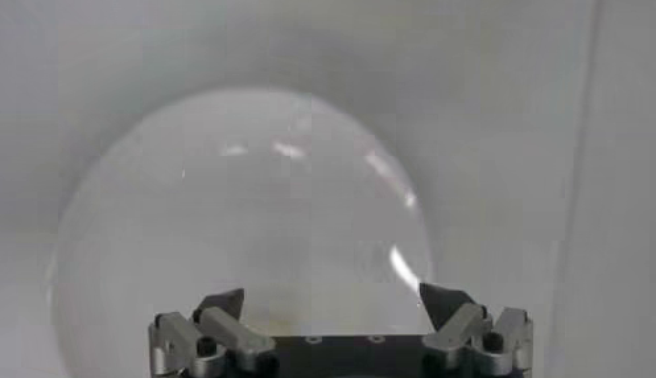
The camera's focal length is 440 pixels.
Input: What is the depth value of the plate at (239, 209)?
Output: roughly 36.5 cm
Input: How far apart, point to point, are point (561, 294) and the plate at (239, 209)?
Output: roughly 36.6 cm
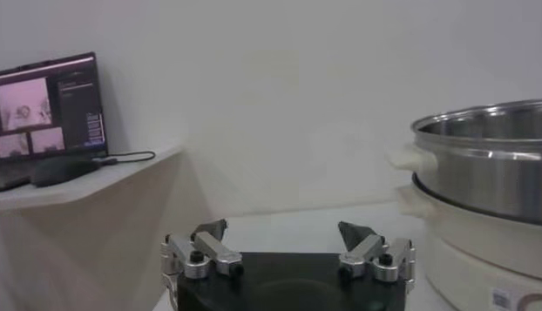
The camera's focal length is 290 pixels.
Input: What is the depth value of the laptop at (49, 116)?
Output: roughly 74.6 cm
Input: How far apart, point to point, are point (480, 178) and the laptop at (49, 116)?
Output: roughly 92.5 cm
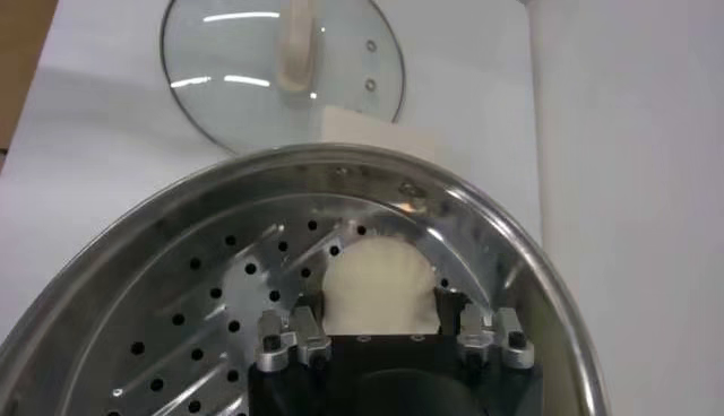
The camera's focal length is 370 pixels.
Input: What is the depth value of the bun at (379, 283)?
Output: roughly 23.1 cm
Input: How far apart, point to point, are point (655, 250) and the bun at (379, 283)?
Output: roughly 32.8 cm
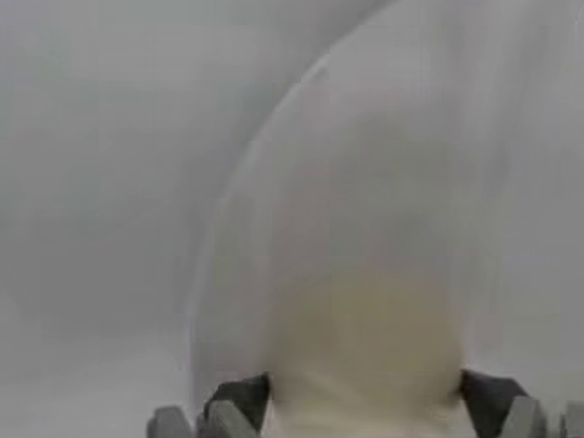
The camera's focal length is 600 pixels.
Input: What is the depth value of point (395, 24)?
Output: roughly 21.5 cm
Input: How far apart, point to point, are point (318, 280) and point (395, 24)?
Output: roughly 9.9 cm
